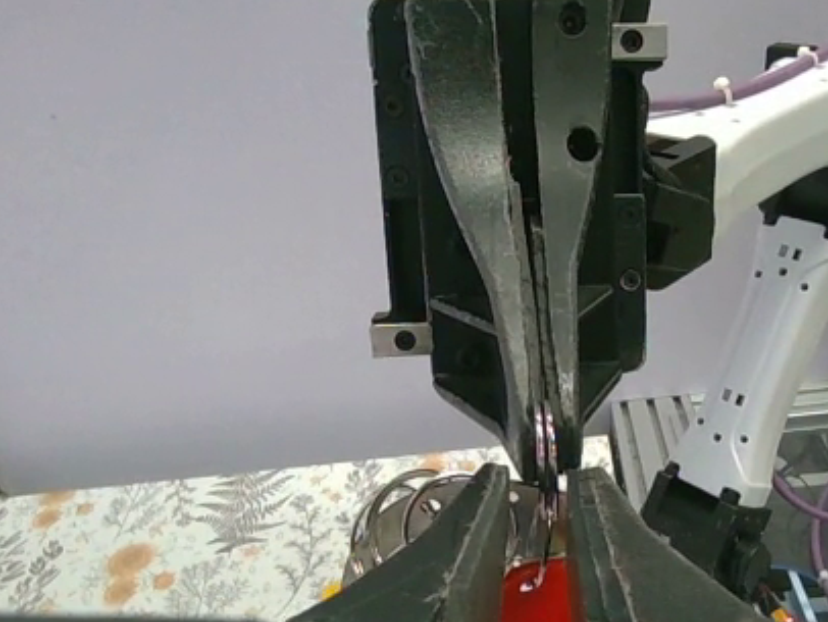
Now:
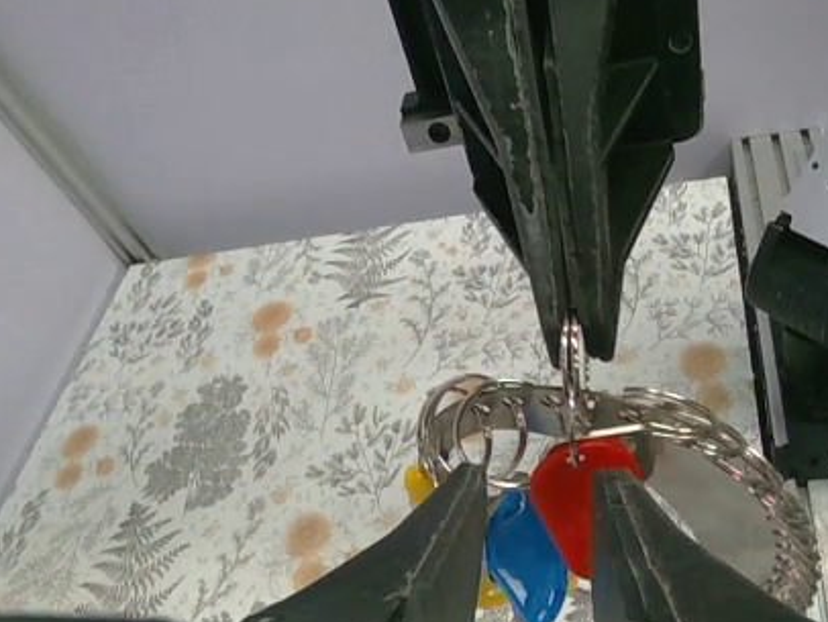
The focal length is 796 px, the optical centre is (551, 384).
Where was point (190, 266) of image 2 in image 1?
[43, 503]
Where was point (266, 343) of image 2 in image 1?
[119, 589]
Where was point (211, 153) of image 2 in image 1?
[90, 389]
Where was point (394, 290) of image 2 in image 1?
[271, 535]
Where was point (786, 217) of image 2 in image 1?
[674, 466]
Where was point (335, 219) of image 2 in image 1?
[213, 461]
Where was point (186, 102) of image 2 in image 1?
[74, 338]
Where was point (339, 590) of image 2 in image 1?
on the gripper
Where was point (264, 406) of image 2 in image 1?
out of view
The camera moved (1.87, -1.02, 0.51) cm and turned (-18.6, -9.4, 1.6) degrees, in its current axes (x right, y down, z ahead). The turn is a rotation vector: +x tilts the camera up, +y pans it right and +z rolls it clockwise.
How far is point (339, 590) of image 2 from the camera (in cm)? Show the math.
Match in image 1: it moves with the camera, so can't triangulate
Estimated depth ≈ 8.6 cm
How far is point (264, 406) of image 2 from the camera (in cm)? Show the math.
Match in image 1: out of view, so can't triangulate
Estimated depth ≈ 74.9 cm
